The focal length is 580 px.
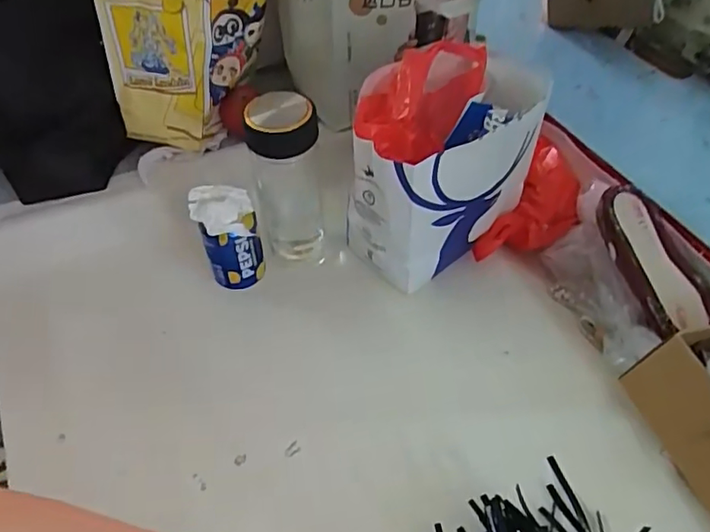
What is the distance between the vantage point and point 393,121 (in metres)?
0.600

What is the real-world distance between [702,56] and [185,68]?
80.2 centimetres

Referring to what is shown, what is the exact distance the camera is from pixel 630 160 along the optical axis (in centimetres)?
83.9

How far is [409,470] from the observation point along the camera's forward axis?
572mm

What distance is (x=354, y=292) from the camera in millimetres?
719

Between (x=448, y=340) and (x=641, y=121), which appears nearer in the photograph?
(x=448, y=340)

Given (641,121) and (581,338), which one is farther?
(641,121)

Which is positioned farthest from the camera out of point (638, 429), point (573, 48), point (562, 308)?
point (573, 48)

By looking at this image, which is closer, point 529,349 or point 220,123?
point 529,349

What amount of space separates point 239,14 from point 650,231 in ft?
1.832

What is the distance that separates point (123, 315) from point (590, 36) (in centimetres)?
88.2

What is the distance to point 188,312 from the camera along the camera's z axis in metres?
0.707

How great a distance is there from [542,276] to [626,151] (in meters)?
0.263

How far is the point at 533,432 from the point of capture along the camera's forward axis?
58.4 cm

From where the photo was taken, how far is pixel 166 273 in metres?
0.731

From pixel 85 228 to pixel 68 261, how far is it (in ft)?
0.154

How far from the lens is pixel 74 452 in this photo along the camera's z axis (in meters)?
0.596

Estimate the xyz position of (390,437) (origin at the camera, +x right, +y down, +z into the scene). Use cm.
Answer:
(3.6, 17.7, 59.7)

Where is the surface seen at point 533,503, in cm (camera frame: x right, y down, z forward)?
(16.9, 22.5, 54.8)

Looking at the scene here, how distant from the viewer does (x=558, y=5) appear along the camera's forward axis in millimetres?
1021

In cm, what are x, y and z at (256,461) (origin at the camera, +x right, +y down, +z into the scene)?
(-10.0, 19.9, 58.9)

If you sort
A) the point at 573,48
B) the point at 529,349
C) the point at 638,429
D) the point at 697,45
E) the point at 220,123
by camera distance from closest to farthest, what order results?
the point at 638,429 → the point at 529,349 → the point at 220,123 → the point at 697,45 → the point at 573,48

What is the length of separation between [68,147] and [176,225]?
167mm
